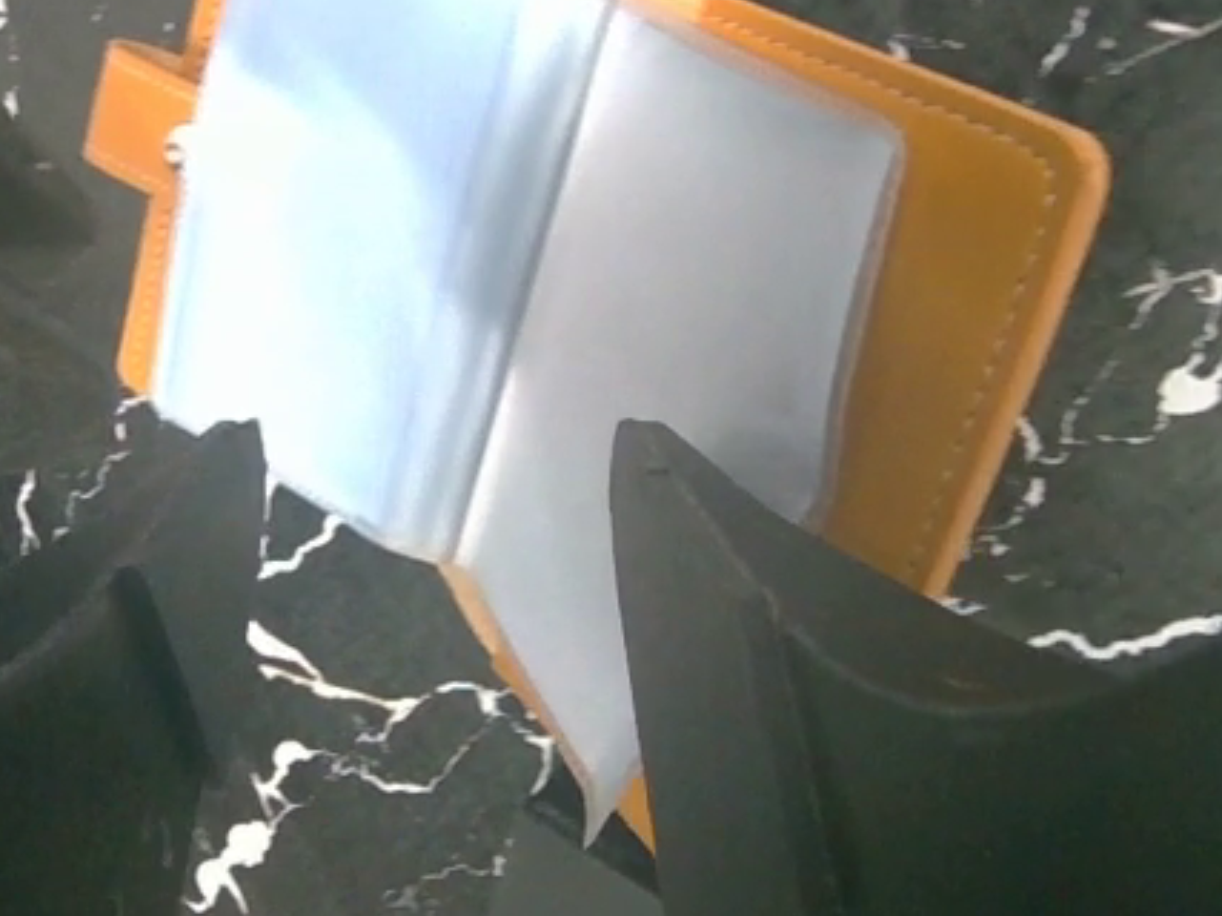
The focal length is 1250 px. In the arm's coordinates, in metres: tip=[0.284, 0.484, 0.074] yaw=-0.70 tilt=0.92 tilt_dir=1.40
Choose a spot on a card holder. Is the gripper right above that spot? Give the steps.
Card holder: pixel (545, 190)
Going straight down, the gripper lands at: (560, 400)
Gap right in the picture ≈ -0.005 m
Gap up in the picture ≈ 0.029 m
Picture right, in the arm's axes = (cos(yaw), sin(yaw)) = (cos(-0.70), sin(-0.70)) = (0.765, -0.644)
Picture up, in the arm's axes = (-sin(yaw), cos(yaw)) = (0.644, 0.765)
Move = gap right × picture right + gap up × picture up = -0.005 × (0.765, -0.644) + 0.029 × (0.644, 0.765) = (0.015, 0.025) m
New position = tip + move = (0.284, 0.484) + (0.015, 0.025) = (0.299, 0.509) m
Length of the move = √(0.015² + 0.025²) = 0.029 m
Lined up (within 0.02 m)? 0.029 ≥ 0.02, so no
